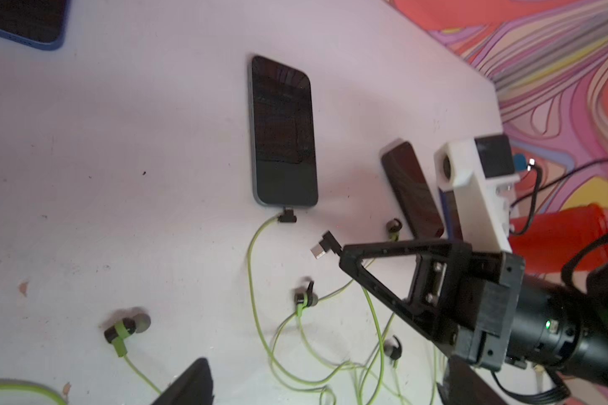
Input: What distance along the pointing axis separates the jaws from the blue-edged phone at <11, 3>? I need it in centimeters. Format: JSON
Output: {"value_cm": 15.6}
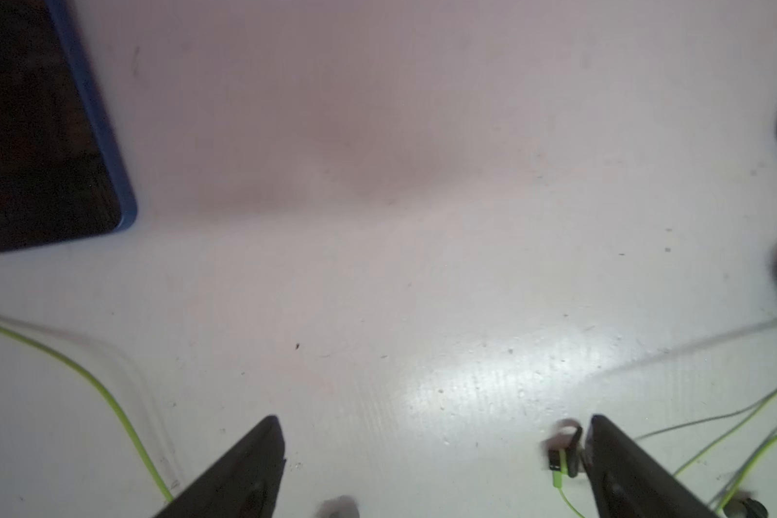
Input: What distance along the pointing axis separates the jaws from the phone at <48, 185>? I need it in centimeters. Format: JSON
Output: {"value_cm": 7.7}
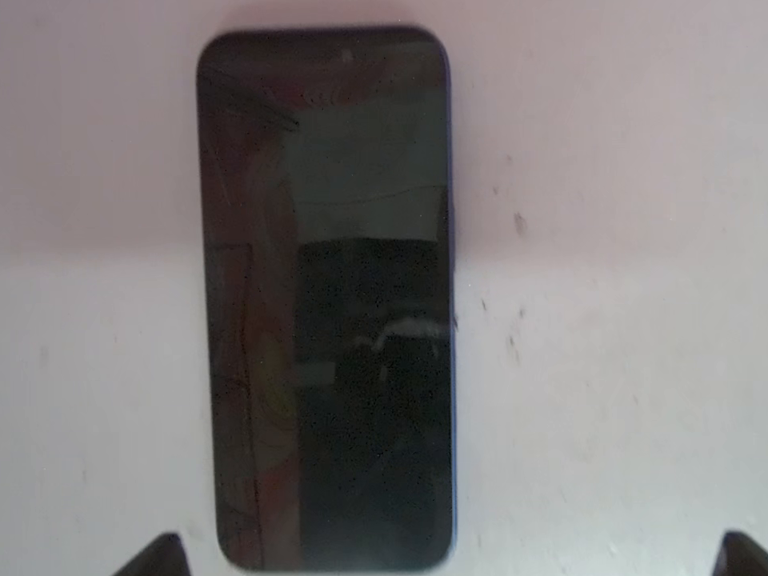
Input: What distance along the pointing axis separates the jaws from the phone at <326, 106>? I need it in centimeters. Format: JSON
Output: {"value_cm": 8.7}
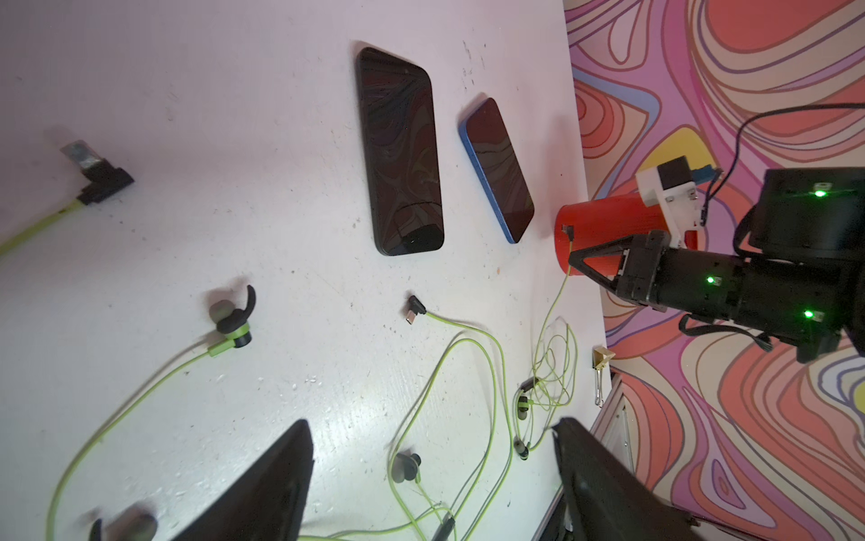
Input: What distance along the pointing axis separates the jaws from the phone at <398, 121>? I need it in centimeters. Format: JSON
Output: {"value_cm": 20.9}
